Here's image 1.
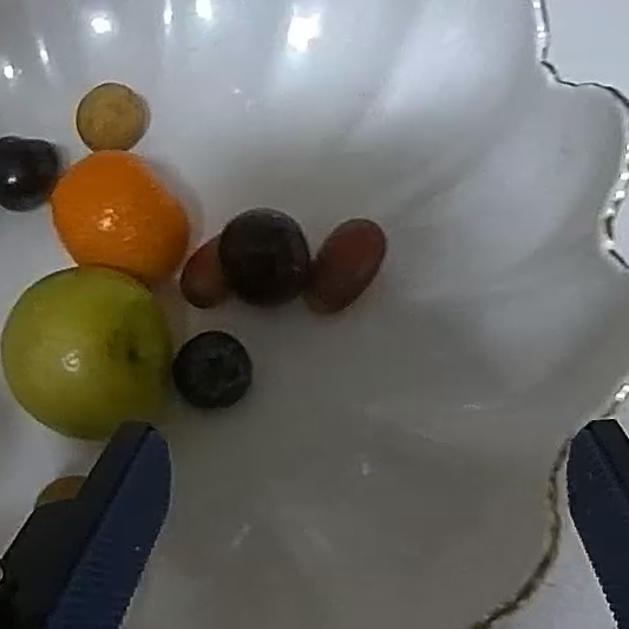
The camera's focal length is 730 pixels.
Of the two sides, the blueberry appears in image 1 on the left.
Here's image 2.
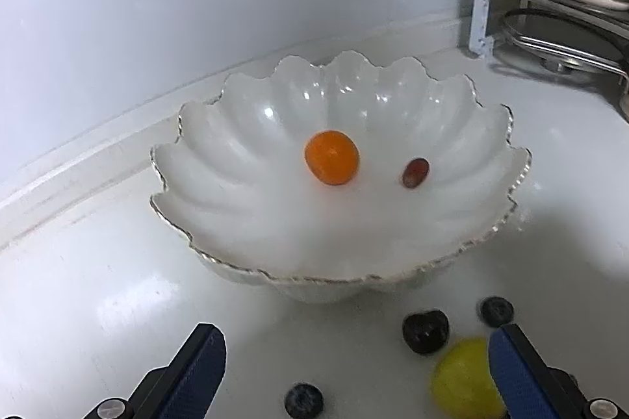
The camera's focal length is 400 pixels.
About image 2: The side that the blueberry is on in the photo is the right.
